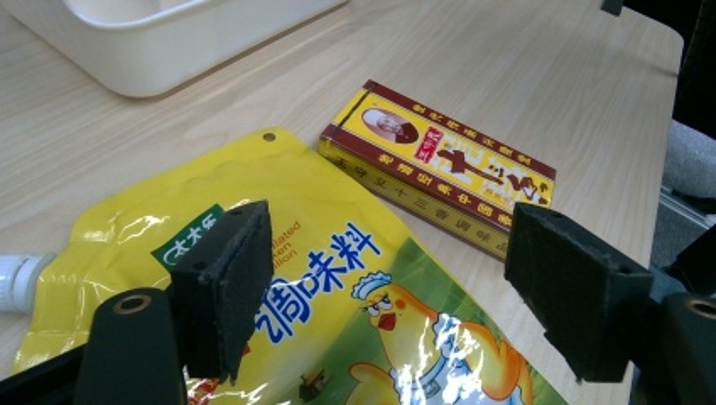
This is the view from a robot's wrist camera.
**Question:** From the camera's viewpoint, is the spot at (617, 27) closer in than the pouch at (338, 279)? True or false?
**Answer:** False.

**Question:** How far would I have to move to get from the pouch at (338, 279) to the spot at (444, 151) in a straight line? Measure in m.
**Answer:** 0.095

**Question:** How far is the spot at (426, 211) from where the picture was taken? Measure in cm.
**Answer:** 19.0

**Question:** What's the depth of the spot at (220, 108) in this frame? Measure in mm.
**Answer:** 216

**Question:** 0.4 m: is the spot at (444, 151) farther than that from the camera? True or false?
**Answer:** False.

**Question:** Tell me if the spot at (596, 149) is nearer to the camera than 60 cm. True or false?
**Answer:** True.

